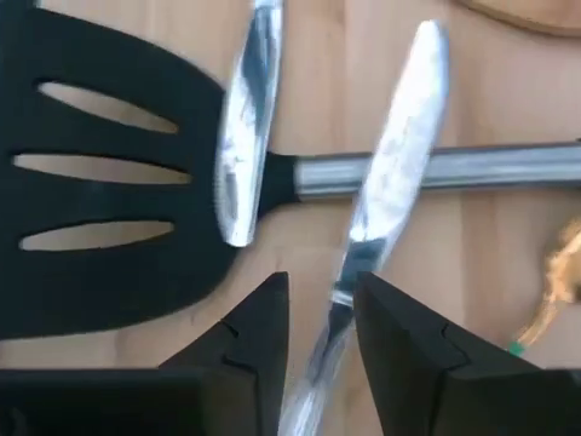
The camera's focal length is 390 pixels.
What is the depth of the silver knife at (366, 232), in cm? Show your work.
Actual size ≈ 1.7 cm
Opposite edges: (350, 226), (394, 242)
Apparent size = √((394 − 350)² + (242 − 226)²) = 47 px
Depth = focal length × actual size / apparent size = 390 × 1.7 / 47 = 14.1 cm
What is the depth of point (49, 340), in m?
0.16
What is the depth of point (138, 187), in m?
0.15
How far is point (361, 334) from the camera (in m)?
0.10
